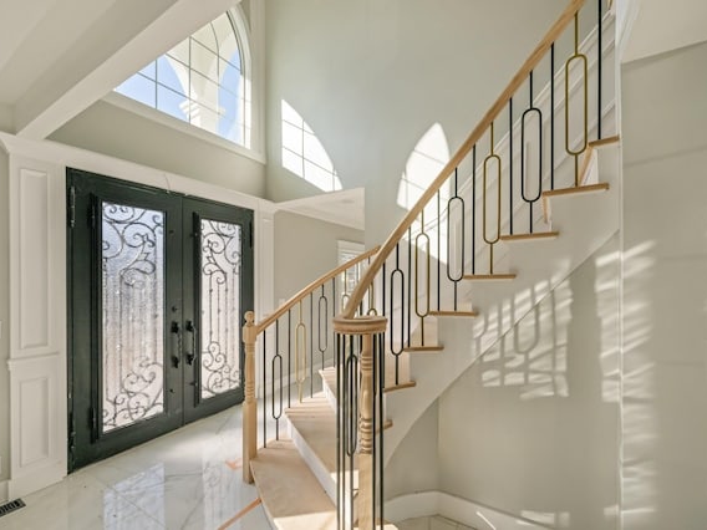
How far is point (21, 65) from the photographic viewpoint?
79.6 inches

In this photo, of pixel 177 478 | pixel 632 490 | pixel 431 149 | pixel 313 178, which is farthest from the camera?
pixel 313 178

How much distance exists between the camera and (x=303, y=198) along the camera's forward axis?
4049 millimetres

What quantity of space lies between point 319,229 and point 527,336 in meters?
3.69

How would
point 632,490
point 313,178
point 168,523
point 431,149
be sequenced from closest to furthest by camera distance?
1. point 632,490
2. point 168,523
3. point 431,149
4. point 313,178

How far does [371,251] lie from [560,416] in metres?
1.89

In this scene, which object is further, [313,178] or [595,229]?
[313,178]

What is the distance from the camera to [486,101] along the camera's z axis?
116 inches

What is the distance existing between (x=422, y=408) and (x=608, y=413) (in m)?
1.06

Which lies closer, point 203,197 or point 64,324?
point 64,324

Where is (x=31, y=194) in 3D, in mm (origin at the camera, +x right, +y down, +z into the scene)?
(-2219, -486, 2445)

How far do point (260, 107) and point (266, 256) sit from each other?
5.94 feet

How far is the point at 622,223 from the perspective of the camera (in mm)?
1446

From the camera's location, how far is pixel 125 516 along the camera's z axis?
2.20m

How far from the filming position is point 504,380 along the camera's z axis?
2.36 meters

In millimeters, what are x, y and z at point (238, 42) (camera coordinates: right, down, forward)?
(-1343, -2593, 4125)

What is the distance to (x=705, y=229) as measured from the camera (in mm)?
1367

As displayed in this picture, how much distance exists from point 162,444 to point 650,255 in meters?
3.68

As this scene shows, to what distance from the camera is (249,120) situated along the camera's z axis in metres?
4.21

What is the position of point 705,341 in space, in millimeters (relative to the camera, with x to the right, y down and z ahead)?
(1361, 296, 1363)

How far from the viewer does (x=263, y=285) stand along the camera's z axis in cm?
423

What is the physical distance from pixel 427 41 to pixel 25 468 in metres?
4.52

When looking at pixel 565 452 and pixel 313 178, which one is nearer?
pixel 565 452
